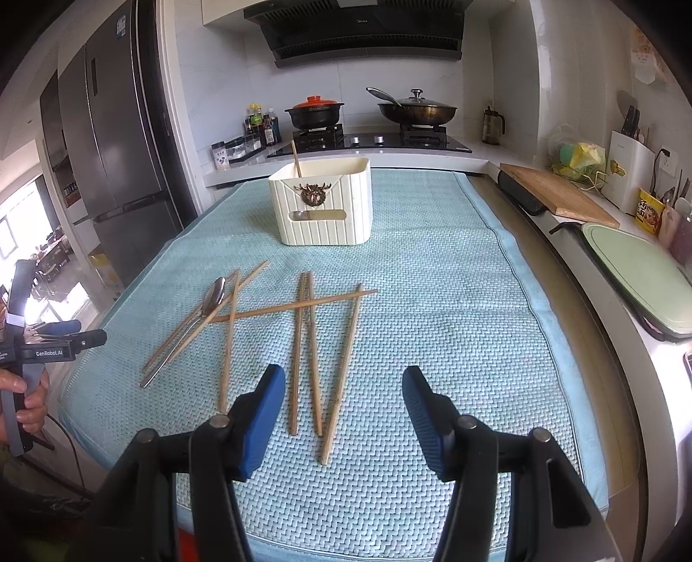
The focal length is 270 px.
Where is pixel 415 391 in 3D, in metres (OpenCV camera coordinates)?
(0.029, 0.036, 0.097)

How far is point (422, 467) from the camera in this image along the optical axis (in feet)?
0.605

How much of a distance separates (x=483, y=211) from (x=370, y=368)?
0.477 m

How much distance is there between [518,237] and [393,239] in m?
0.263

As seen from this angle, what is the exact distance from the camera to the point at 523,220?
49.2 centimetres

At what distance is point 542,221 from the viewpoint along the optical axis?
0.406m

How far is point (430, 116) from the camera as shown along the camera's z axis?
0.780 metres

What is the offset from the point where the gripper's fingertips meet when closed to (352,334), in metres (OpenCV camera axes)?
(0.011, 0.004, 0.169)

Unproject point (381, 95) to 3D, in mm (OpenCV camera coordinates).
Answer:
(127, -655, 664)

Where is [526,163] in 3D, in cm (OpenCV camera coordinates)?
(66.9, -49.4, 69.6)

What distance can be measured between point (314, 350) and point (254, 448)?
212 millimetres

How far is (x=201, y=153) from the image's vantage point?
826mm

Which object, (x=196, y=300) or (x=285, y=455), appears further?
(x=196, y=300)

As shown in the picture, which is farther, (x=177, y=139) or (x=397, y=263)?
(x=177, y=139)

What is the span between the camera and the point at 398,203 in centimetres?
57.3

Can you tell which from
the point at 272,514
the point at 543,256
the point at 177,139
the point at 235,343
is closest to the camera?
the point at 272,514

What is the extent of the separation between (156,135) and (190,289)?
31.87 inches

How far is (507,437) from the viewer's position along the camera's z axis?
68 millimetres

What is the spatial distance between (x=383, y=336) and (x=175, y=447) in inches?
10.07

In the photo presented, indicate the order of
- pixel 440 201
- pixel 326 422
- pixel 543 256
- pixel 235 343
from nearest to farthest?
pixel 326 422 < pixel 235 343 < pixel 543 256 < pixel 440 201

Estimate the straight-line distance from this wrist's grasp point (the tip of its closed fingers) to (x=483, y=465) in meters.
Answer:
0.084

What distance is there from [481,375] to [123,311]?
23.33 inches

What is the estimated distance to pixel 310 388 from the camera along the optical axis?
25.6 centimetres

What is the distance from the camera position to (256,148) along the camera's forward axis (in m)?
1.056

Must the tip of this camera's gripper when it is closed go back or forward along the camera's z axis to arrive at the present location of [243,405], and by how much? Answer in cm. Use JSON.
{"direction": "back", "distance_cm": 4.3}

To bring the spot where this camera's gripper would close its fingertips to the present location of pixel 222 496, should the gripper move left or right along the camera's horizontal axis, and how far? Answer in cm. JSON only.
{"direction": "left", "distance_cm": 3.0}

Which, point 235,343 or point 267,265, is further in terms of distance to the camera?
point 267,265
